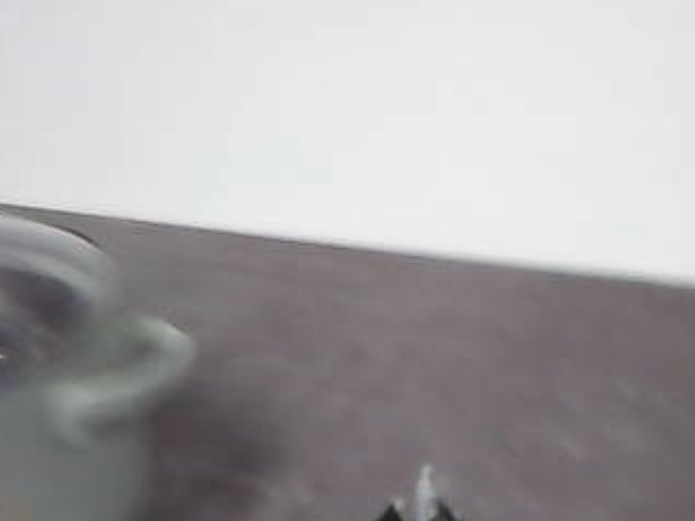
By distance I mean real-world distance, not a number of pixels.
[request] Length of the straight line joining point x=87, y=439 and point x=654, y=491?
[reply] 11.4 inches
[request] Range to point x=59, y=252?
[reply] 19.5 inches
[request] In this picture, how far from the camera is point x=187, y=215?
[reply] 36.4 inches
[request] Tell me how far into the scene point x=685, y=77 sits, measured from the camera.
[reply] 27.8 inches
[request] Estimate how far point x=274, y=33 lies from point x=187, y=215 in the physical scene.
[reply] 7.8 inches
